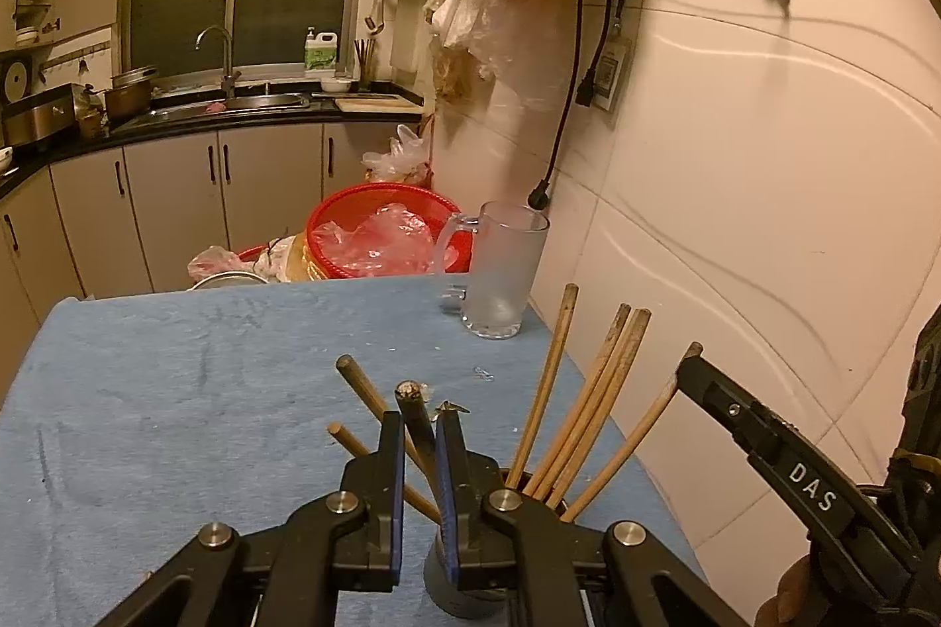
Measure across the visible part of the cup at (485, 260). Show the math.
Physical size ≈ 15.9 cm
Edge pixels: (465, 326), (503, 201)
Size in pixels = sqrt((503 - 465)^2 + (326 - 201)^2) = 131 px
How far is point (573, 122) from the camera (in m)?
0.558
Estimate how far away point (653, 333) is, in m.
0.459
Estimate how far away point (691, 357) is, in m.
0.158
